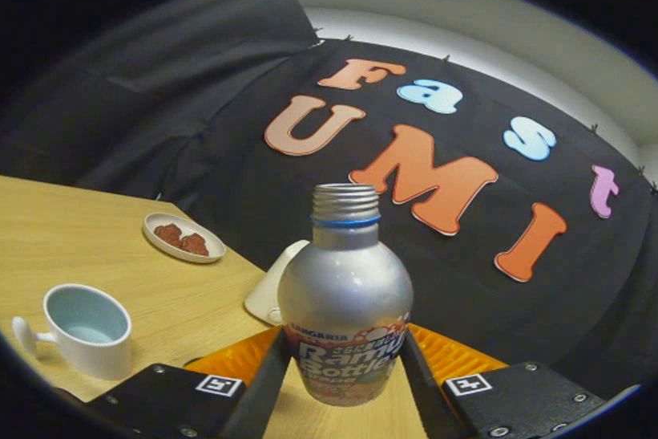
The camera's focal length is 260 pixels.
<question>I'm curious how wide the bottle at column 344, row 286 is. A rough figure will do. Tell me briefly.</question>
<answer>About 0.06 m.</answer>
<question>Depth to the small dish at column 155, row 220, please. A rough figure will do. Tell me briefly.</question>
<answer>Around 0.47 m.</answer>
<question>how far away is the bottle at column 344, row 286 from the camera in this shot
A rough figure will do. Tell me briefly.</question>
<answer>0.10 m or so.</answer>
